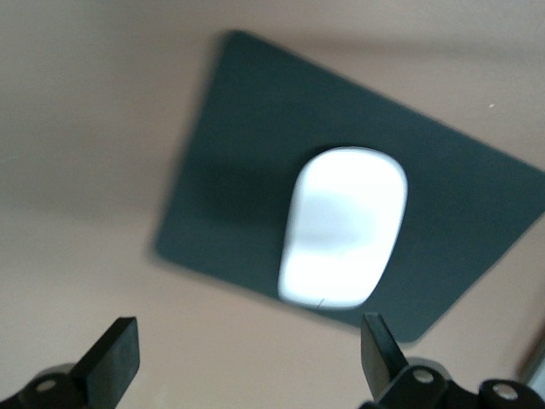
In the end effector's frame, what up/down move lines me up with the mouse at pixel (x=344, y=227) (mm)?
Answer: up: 29 millimetres
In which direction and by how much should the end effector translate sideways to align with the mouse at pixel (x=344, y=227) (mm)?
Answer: right: 50 millimetres
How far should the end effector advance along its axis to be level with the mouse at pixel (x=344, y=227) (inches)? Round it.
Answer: approx. 2 inches
